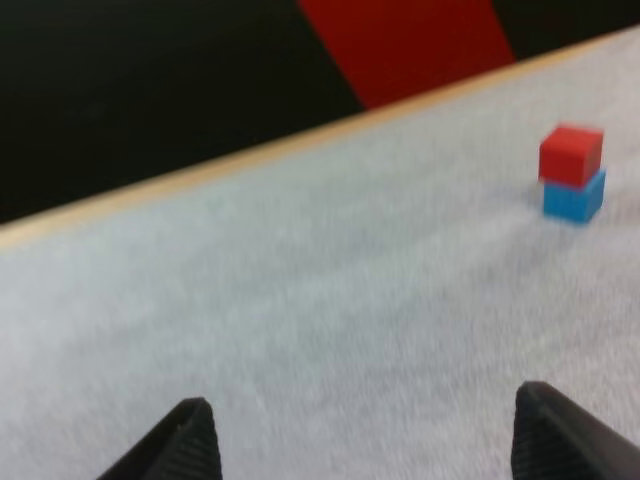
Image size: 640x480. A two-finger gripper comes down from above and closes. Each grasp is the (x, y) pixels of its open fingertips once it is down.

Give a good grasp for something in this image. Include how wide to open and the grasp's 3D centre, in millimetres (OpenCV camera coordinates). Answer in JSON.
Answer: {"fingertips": [[521, 180], [615, 154]], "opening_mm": 88, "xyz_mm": [208, -74, 539]}

